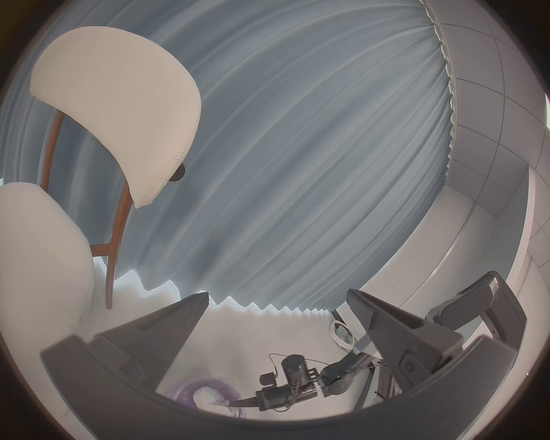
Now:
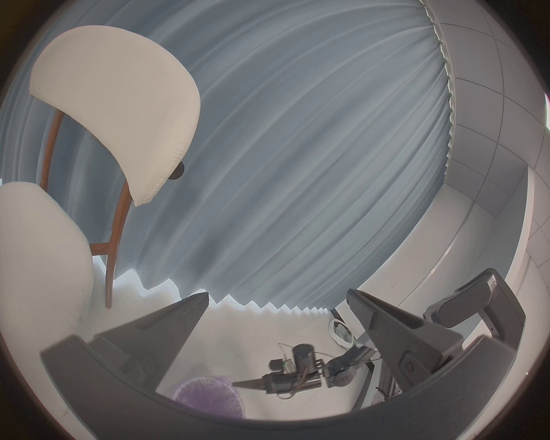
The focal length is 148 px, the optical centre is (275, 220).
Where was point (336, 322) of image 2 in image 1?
[337, 324]
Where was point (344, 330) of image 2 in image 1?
[345, 331]
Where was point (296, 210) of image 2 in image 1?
[297, 212]
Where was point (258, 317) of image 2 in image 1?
[259, 318]
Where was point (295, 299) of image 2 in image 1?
[296, 301]
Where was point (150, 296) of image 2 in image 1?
[151, 297]
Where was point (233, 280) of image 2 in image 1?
[233, 281]
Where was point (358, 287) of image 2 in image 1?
[359, 288]
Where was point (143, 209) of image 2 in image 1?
[144, 211]
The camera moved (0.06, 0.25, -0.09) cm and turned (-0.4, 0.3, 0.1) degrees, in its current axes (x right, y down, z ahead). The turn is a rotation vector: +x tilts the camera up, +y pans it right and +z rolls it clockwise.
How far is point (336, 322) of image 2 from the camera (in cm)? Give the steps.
Same point in image 1: (337, 324)
Lens distortion: too large to triangulate
Depth ~ 162.1 cm
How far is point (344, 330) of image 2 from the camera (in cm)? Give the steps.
Same point in image 1: (345, 331)
Lens distortion: too large to triangulate
Depth ~ 155.2 cm
